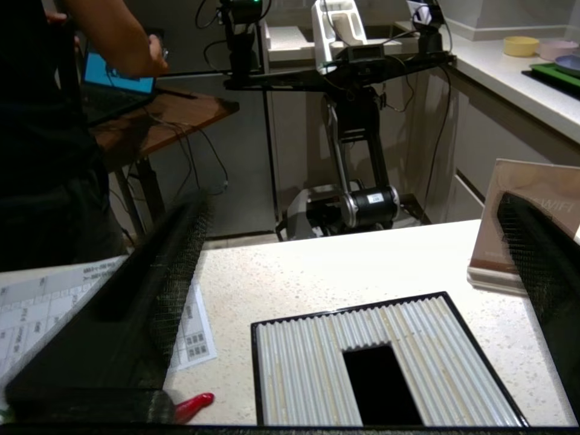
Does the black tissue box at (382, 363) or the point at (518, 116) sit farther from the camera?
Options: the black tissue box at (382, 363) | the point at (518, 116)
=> the point at (518, 116)
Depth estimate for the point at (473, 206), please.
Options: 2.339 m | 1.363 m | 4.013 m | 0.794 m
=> 1.363 m
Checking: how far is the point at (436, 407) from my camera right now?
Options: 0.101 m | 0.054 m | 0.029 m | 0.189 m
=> 0.189 m
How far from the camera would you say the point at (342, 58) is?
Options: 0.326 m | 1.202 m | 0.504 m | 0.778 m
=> 1.202 m
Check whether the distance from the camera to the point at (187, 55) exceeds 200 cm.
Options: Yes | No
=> No
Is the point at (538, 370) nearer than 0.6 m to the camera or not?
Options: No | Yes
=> Yes
